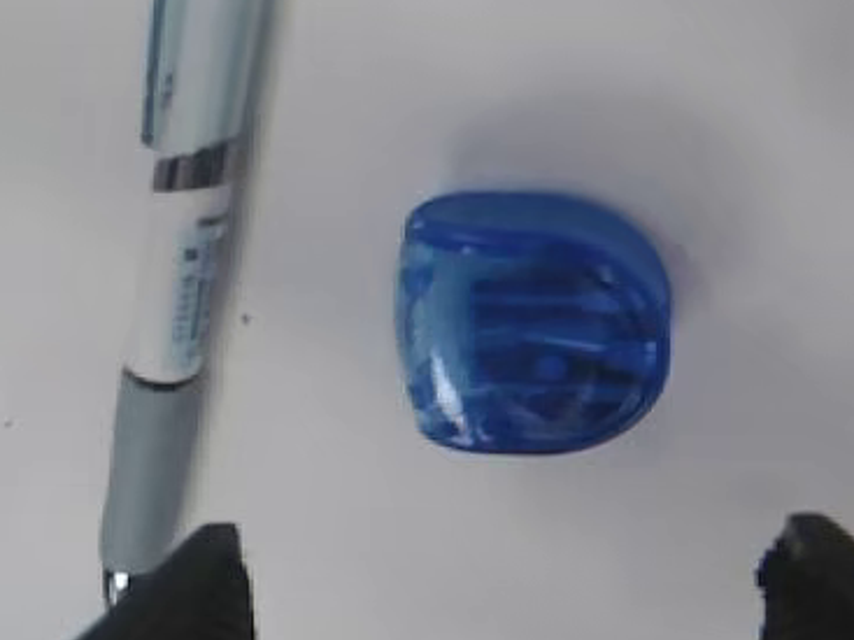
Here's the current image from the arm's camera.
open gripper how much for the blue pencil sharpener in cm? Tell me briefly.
The blue pencil sharpener is approximately 3.9 cm in width.
